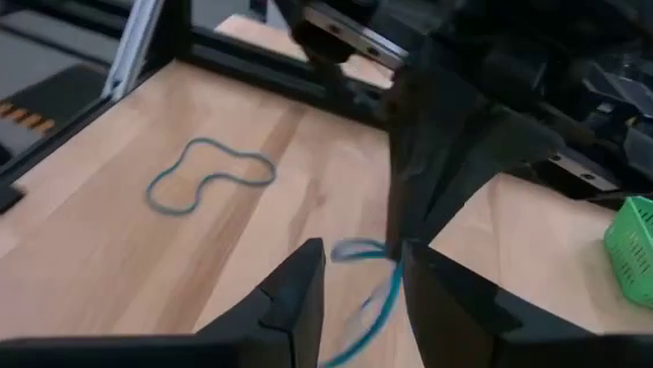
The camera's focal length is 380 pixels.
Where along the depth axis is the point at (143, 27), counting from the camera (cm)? About 39.7 cm.
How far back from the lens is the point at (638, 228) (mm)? About 372 mm.
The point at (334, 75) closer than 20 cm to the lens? No.
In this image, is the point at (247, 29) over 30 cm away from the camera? Yes.
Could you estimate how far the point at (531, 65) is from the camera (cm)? About 15.1 cm.
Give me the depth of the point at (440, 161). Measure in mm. About 158 mm.
